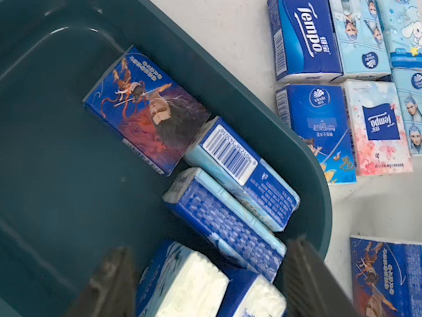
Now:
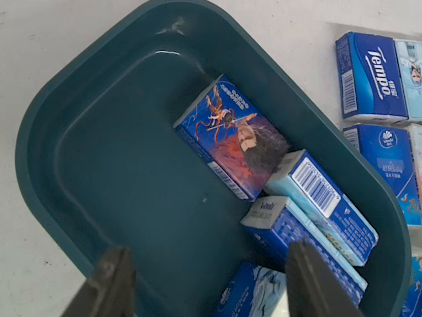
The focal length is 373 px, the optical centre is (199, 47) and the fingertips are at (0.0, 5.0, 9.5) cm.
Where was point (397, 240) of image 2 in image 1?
[319, 201]
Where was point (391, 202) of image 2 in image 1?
[312, 163]
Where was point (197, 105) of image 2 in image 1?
[103, 80]
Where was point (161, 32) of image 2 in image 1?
[63, 6]
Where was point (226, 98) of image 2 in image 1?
[136, 70]
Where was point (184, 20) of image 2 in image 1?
out of view
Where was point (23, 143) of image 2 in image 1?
out of view
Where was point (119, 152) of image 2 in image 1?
[22, 137]
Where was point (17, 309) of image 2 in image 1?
out of view
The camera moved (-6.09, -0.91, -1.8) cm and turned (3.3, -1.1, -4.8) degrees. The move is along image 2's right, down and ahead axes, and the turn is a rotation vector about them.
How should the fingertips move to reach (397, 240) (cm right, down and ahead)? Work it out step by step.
Match in image 1: (319, 201)
Lens distortion: small
Corrected for the turn = (319, 201) rotated by (-3.3, 1.1, 4.8) degrees = (316, 238)
Parallax in x = 316 - 397 = -81 px
Pixels from centre = 316 - 199 = 117 px
Depth = (focal length * move right - pixels from centre * move ahead) / parallax = (373 * (-6.09) - 117 * (-1.8)) / (-81) = (-2271.57 - (-210.6)) / (-81) = -2060.97 / (-81) = 25.4 cm
Right of the camera: about 13.5 cm
Down from the camera: about 12.3 cm
Offset = (right, down, depth) - fingertips = (13.5, 12.3, 25.4) - (0.0, 5.0, 9.5) = (13.5, 7.3, 15.9) cm
If I closed now, would that point be between the fingertips? no
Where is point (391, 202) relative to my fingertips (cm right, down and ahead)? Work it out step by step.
Match in image 1: (312, 163)
Lens distortion: small
Corrected for the turn = (312, 163) rotated by (-3.3, 1.1, 4.8) degrees = (311, 197)
Parallax in x = 311 - 391 = -80 px
Pixels from centre = 311 - 199 = 112 px
Depth = (focal length * move right - pixels from centre * move ahead) / parallax = (373 * (-6.09) - 112 * (-1.8)) / (-80) = (-2271.57 - (-201.6)) / (-80) = -2069.97 / (-80) = 25.9 cm
Right of the camera: about 13.3 cm
Down from the camera: about 10.0 cm
Offset = (right, down, depth) - fingertips = (13.3, 10.0, 25.9) - (0.0, 5.0, 9.5) = (13.3, 5.0, 16.4) cm
If I closed now, would that point be between the fingertips? no
